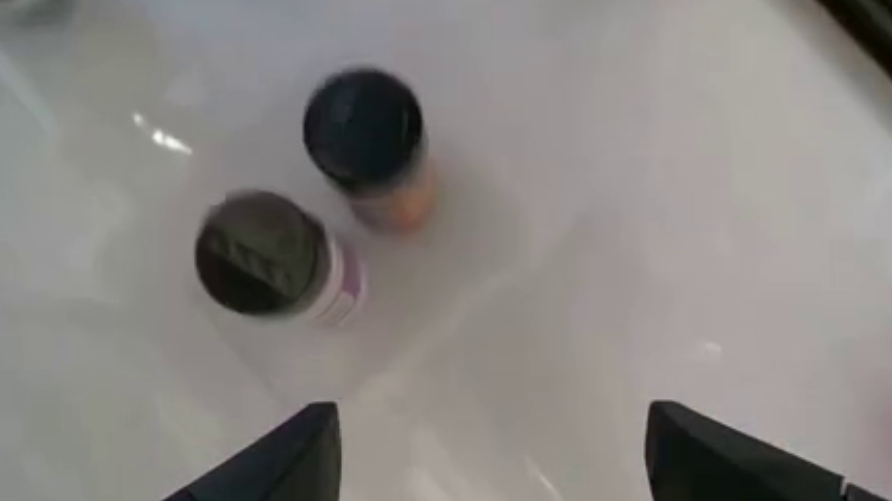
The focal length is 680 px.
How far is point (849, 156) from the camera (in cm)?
34.5
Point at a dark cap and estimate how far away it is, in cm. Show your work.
Position in the image: (363, 114)
Endpoints: (317, 162), (410, 93)
Size in pixels = sqrt((410 - 317)**2 + (162 - 93)**2) = 116 px
Actual size ~ 4.2 cm
Distance from the camera = focal length * actual size / size in pixels = 680 * 4.2 / 116 = 24.6 cm
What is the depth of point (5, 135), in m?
0.366
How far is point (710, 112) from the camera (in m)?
0.350
